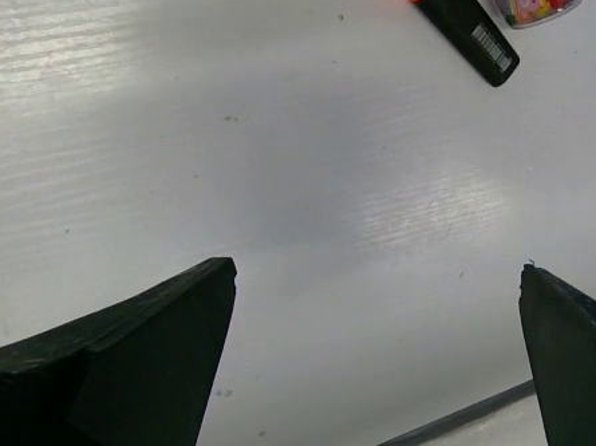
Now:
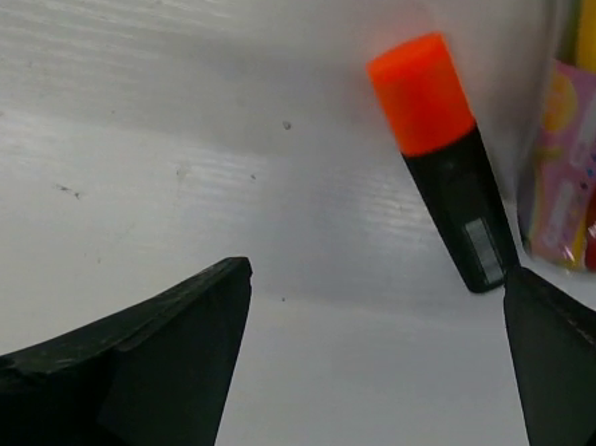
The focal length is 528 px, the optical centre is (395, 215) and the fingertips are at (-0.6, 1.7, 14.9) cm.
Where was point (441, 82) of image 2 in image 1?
out of view
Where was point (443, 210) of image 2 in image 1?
[454, 29]
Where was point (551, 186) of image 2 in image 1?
out of view
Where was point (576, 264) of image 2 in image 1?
[545, 7]
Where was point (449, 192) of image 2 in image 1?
[450, 14]
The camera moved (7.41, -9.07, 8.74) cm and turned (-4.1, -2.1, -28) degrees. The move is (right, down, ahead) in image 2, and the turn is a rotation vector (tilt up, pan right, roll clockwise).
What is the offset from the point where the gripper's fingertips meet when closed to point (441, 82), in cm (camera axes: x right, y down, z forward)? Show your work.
In image 1: out of view, so can't triangulate
Estimated depth ≈ 16.5 cm
Right of the camera = (x - centre x) × depth / focal length = (441 - 395) × 16.5 / 528 = 1.4 cm
Down from the camera = (y - centre y) × depth / focal length = (82 - 215) × 16.5 / 528 = -4.2 cm
Offset = (right, down, depth) - fingertips = (1.4, -4.2, 16.5) - (-0.6, 1.7, 14.9) = (2.0, -5.9, 1.6) cm
If I closed now, would that point be between the fingertips? no
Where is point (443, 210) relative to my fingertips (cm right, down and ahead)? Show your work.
In image 1: (454, 29)
Lens distortion: small
With the camera's turn undone = (454, 29) rotated by (4.1, 2.1, 28) degrees = (567, 42)
Disparity in y = 42 - 210 = -168 px
Pixels from centre = 42 - 215 = -173 px
Depth = (focal length × move down - pixels from centre × move ahead) / disparity = (528 × (-9.07) - (-173) × 8.74) / (-168) = (-4788.96 - (-1512.02)) / (-168) = -3276.94 / (-168) = 19.5 cm
Right of the camera = (x - centre x) × depth / focal length = (443 - 395) × 19.5 / 528 = 1.8 cm
Down from the camera = (y - centre y) × depth / focal length = (210 - 215) × 19.5 / 528 = -0.2 cm
Offset = (right, down, depth) - fingertips = (1.8, -0.2, 19.5) - (-0.6, 1.7, 14.9) = (2.4, -1.9, 4.6) cm
If I closed now, would that point be between the fingertips? no
